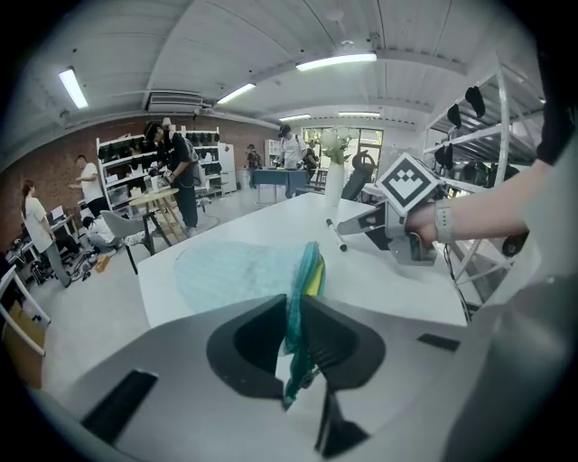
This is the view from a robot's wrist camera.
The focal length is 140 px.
**Where along the depth axis is the surface at x=405, y=296, counting from the camera (millimetres)? Just the number.**
178

**Where along the depth axis is the surface at x=348, y=201, counting from the camera (millimetres)? Just the number.**
648

**Where along the depth axis is the surface at x=292, y=208, counting from the camera (millimetres)? Just the number.**
521

**Where along the depth axis is the surface at x=180, y=154, counting from the camera (millimetres)? Just the number.**
1233

**Where along the depth axis is the surface at x=257, y=222, counting from the camera (millimetres)? Just the number.**
409

